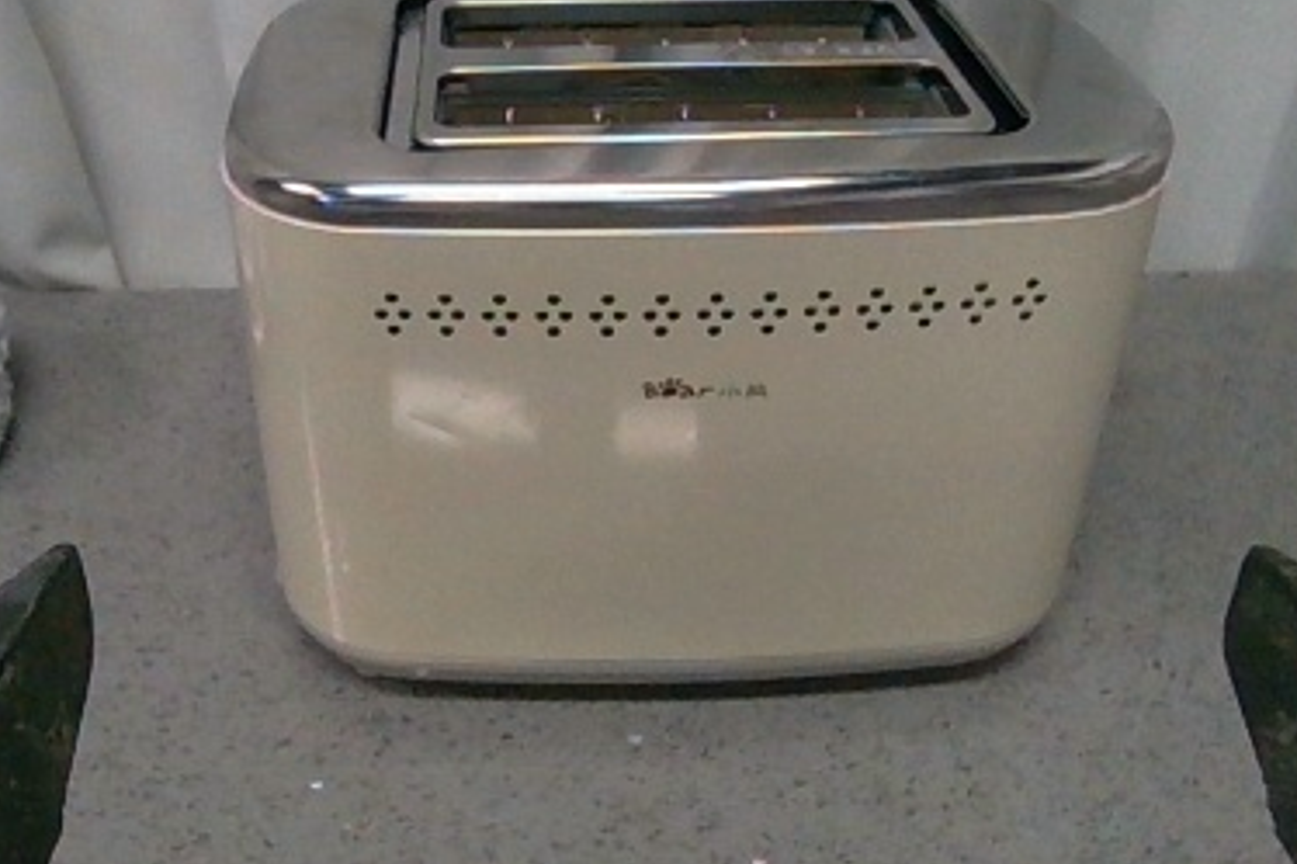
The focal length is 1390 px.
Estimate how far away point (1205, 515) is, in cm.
50.2
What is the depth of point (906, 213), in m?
0.338
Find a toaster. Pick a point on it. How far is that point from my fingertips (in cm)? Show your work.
Where the fingertips would meet: pixel (627, 583), depth ≈ 10.0 cm
Toaster: pixel (691, 307), depth ≈ 34.4 cm
Ahead = object depth - fingertip depth = 34.4 - 10.0 = 24.4 cm
Right of the fingertips ≈ 3.5 cm
Down from the fingertips ≈ -1.4 cm
Distance = sqrt(ahead^2 + right^2 + down^2) = sqrt(24.4^2 + 3.5^2 + (-1.4)^2) = 24.7 cm
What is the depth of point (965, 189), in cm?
33.6
